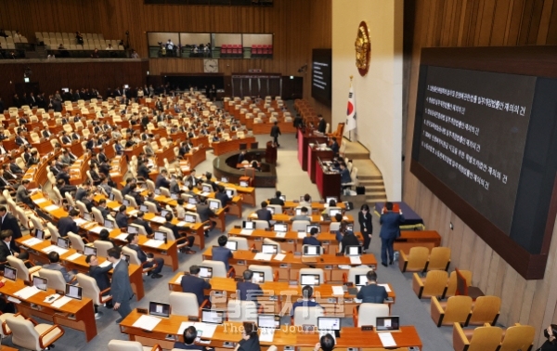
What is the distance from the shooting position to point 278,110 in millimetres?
30406

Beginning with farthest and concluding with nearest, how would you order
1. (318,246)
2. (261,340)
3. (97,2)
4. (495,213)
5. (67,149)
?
1. (97,2)
2. (67,149)
3. (318,246)
4. (495,213)
5. (261,340)

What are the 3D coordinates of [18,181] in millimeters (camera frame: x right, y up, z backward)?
(-8607, -199, -14266)

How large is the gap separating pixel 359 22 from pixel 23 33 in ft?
83.4

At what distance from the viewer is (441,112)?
9.76 meters

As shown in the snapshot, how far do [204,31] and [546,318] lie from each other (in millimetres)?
32338

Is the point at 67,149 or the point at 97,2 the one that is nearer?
the point at 67,149

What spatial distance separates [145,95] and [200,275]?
2585 cm

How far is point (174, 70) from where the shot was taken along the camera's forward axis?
34719 mm

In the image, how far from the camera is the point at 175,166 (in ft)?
54.4

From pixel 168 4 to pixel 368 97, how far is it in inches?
899

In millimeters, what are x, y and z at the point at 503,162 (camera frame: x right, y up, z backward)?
(3735, 223, -7160)

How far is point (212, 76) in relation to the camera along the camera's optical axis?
35625 mm

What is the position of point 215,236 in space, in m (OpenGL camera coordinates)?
(-1.79, -1.74, -12.32)

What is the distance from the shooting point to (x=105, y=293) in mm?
8062

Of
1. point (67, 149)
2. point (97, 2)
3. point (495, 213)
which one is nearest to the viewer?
point (495, 213)

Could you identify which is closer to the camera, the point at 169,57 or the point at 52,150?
the point at 52,150

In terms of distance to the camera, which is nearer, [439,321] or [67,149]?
[439,321]

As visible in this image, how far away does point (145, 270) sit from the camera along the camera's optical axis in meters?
9.30

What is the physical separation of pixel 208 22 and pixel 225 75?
4.25 m

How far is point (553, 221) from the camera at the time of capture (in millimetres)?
6211

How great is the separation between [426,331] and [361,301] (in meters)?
1.40

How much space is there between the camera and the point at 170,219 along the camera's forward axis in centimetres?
1093
